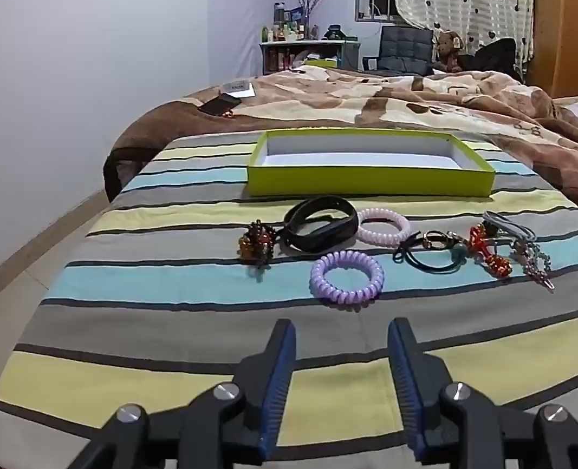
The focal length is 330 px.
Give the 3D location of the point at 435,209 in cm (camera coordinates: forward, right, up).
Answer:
(31.4, 14.7, 2.6)

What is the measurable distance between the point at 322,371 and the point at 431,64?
272.0cm

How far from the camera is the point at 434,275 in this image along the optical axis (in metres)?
0.233

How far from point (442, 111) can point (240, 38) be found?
75.88 inches

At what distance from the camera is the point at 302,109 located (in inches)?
37.78

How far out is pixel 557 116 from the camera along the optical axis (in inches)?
42.18

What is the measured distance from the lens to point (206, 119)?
0.893m

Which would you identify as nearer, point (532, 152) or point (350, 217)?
point (350, 217)

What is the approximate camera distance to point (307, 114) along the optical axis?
929 mm

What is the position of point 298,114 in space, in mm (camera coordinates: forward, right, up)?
(927, 20, 347)

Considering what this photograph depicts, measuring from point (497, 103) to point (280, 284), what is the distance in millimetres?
1229

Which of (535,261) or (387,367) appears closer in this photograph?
(387,367)

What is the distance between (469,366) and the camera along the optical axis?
0.522 ft

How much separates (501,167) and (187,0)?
207.5cm

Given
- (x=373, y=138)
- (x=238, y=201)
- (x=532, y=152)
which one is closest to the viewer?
(x=238, y=201)

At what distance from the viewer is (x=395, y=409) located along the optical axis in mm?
145

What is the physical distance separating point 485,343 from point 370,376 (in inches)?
3.06

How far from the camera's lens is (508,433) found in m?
0.056

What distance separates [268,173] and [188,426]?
0.297 meters

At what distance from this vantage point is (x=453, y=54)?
209.3 cm

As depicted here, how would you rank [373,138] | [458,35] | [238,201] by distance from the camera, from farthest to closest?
[458,35] > [373,138] > [238,201]

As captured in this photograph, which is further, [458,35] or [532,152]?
[458,35]

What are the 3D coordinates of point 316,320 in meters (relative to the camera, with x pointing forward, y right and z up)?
(0.204, 0.016, -0.054)
